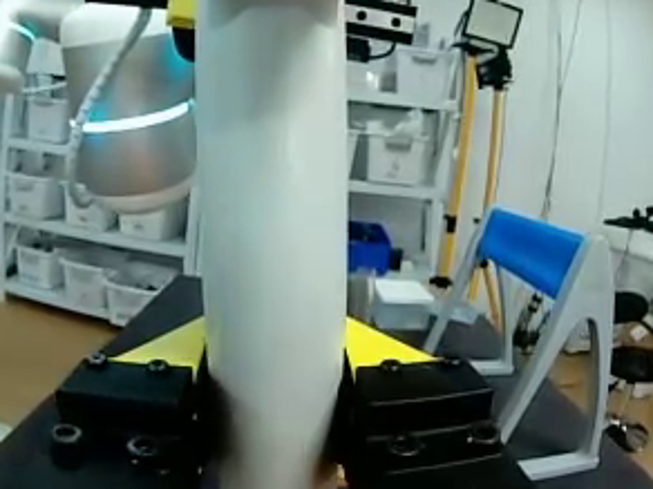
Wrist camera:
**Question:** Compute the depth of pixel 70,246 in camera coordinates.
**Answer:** 2.54 meters

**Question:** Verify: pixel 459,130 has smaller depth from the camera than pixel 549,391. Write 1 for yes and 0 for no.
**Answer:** 0

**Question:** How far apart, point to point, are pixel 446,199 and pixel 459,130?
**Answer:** 0.33 meters

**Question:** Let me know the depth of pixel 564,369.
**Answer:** 2.48 meters

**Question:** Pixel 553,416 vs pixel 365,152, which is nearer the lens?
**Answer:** Pixel 553,416

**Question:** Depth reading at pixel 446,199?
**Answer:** 2.17 meters

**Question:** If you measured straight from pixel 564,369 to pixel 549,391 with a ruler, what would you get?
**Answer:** 2.18 meters

